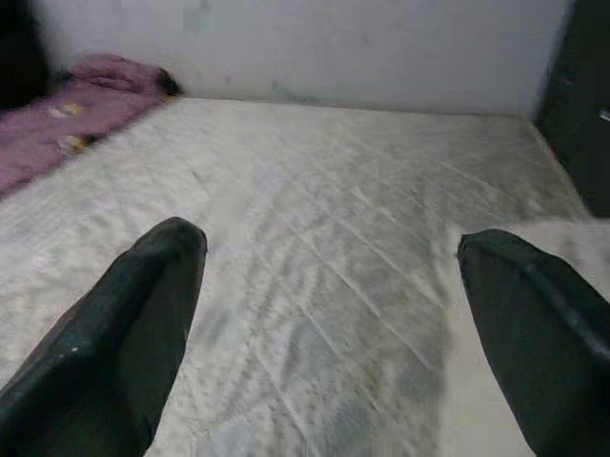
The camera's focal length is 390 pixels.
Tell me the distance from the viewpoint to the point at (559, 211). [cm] 81.0 cm
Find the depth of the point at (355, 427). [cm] 46.6 cm
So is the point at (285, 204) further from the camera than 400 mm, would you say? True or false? True
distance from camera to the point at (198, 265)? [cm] 9.7 cm
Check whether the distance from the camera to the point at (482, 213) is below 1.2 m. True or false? True
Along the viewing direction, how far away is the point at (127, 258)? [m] 0.074 m
